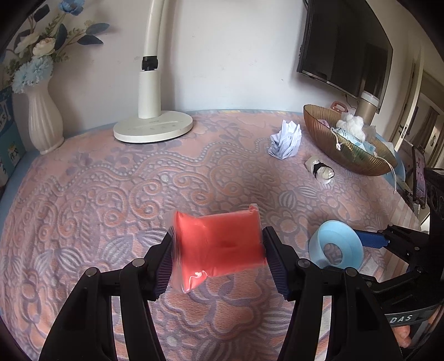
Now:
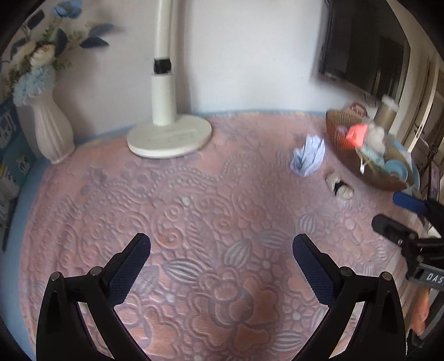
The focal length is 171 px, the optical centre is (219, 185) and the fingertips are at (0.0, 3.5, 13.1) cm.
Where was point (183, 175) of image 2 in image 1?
[164, 157]
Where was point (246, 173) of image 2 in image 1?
[225, 156]
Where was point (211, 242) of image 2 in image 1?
[187, 212]
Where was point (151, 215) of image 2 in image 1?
[130, 190]
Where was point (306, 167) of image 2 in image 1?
[283, 150]
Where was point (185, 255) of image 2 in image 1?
[160, 224]
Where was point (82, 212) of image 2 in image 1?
[65, 190]
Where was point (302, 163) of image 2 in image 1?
[280, 147]
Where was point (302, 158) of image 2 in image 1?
[279, 142]
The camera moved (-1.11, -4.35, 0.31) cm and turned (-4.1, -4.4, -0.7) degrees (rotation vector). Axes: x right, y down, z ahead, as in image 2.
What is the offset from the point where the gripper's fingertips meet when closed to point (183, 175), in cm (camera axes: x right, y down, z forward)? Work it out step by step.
Same point in image 1: (164, 157)
Lens distortion: small
With the camera's turn undone = (164, 157) rotated by (4.1, 4.4, 0.7) degrees = (178, 144)
Parallax in y = 144 − 175 = -31 px
Pixels from centre = 144 − 185 = -41 px
Depth = (focal length × move down − pixels from centre × move ahead) / parallax = (171 × (-4.35) − (-41) × 0.31) / (-31) = (-743.85 − (-12.71)) / (-31) = -731.14 / (-31) = 23.6 cm
Right of the camera = (x − centre x) × depth / focal length = (183 − 219) × 23.6 / 171 = -5.0 cm
Down from the camera = (y − centre y) × depth / focal length = (175 − 185) × 23.6 / 171 = -1.4 cm
Offset = (right, down, depth) − fingertips = (-5.0, -1.4, 23.6) − (0.0, 3.5, 13.1) = (-5.0, -4.9, 10.5) cm
Between the fingers? no
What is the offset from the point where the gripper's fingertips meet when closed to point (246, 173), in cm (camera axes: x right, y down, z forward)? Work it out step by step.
Same point in image 1: (225, 156)
Lens distortion: small
With the camera's turn undone = (225, 156) rotated by (4.1, 4.4, 0.7) degrees = (239, 143)
Parallax in y = 143 − 173 = -30 px
Pixels from centre = 143 − 185 = -42 px
Depth = (focal length × move down − pixels from centre × move ahead) / parallax = (171 × (-4.35) − (-42) × 0.31) / (-30) = (-743.85 − (-13.02)) / (-30) = -730.83 / (-30) = 24.4 cm
Right of the camera = (x − centre x) × depth / focal length = (246 − 219) × 24.4 / 171 = 3.9 cm
Down from the camera = (y − centre y) × depth / focal length = (173 − 185) × 24.4 / 171 = -1.7 cm
Offset = (right, down, depth) − fingertips = (3.9, -1.7, 24.4) − (0.0, 3.5, 13.1) = (3.9, -5.2, 11.3) cm
Between the fingers? no
